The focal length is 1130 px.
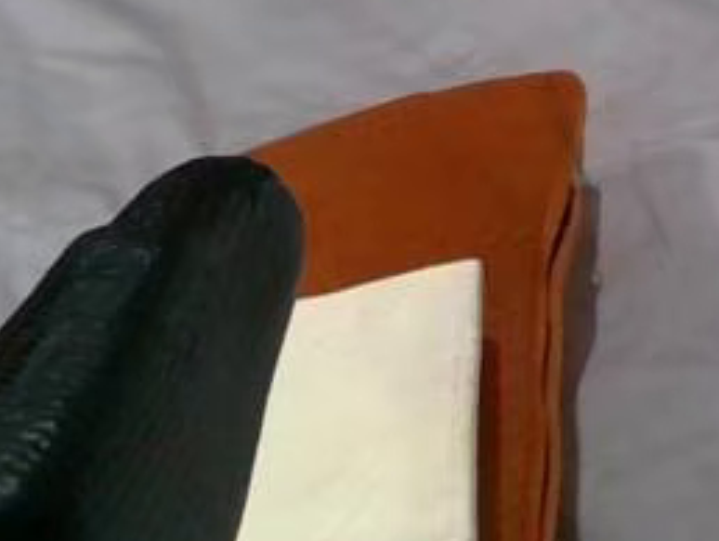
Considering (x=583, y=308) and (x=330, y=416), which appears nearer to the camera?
(x=330, y=416)

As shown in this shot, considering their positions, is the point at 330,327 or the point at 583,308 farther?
the point at 583,308

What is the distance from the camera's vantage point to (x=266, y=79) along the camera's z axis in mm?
613

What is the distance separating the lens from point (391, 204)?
0.37 m

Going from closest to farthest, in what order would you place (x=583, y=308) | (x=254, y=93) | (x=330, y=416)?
(x=330, y=416) → (x=583, y=308) → (x=254, y=93)

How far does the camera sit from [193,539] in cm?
8.2

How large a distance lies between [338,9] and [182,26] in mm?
100

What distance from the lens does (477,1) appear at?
589 mm

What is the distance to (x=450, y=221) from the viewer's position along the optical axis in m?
0.36

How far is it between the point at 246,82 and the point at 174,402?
0.55 metres

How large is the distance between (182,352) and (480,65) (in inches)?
19.51

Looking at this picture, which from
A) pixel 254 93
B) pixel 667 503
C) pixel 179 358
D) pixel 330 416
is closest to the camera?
pixel 179 358

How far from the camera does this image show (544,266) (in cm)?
36.3

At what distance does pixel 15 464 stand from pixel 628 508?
13.30 inches

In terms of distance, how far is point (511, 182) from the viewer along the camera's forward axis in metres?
0.38

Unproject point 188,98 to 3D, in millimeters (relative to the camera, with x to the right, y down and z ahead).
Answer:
(-91, -94, 627)

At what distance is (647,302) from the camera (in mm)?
430

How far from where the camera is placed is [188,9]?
682 mm

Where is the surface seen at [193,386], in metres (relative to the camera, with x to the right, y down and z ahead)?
(-0.011, 0.008, 0.080)

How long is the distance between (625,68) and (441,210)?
0.19 meters

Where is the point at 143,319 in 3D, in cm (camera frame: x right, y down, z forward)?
(-1.3, 0.3, 7.6)

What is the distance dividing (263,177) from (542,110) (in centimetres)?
32.8
